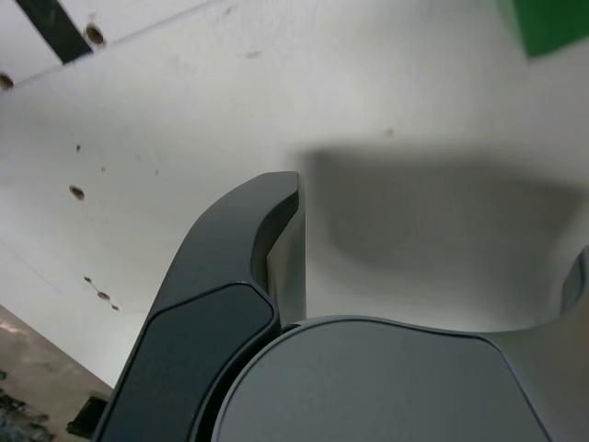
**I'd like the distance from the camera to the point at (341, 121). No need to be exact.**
144 mm.

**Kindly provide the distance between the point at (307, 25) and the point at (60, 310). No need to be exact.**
356 mm.

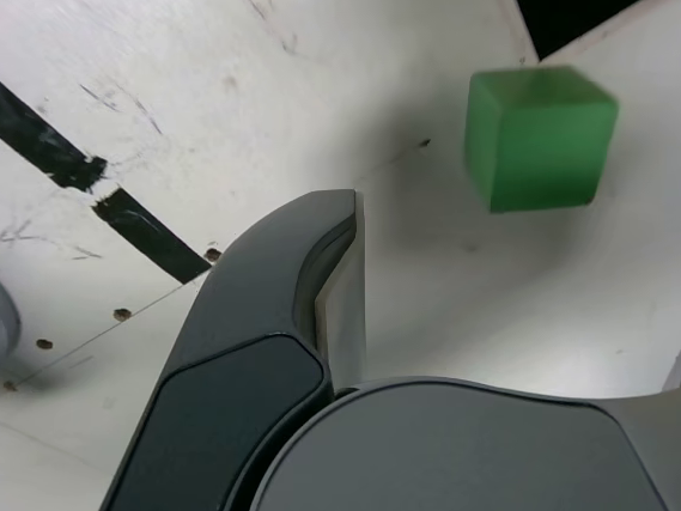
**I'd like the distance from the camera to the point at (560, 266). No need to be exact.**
243 mm.

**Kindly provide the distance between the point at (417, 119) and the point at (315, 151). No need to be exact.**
44 mm.

